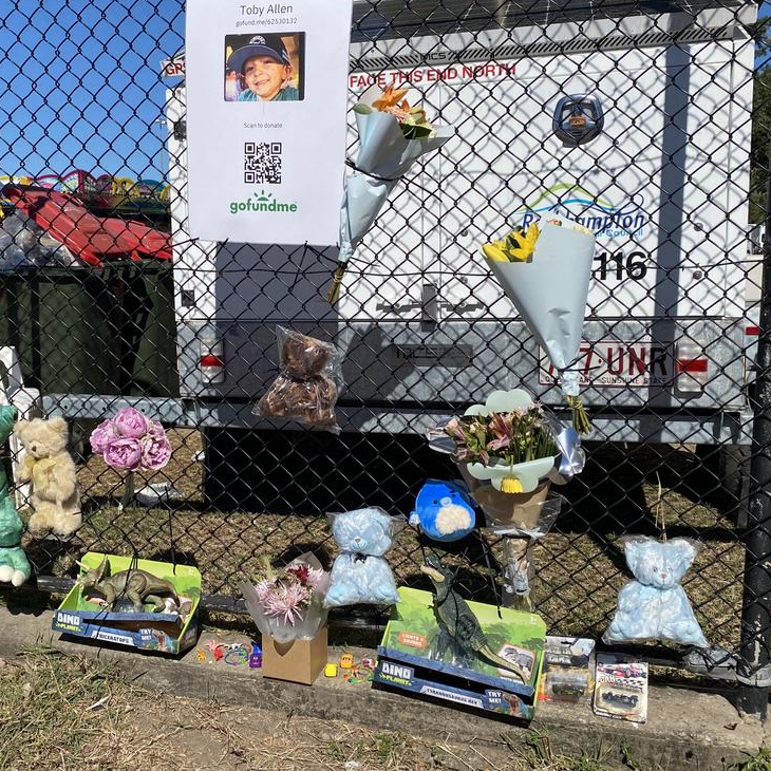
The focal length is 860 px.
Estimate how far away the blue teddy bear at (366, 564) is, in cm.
268.4
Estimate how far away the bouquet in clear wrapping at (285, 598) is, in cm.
270.7
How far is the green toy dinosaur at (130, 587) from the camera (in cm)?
300.6
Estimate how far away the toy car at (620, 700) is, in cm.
252.5
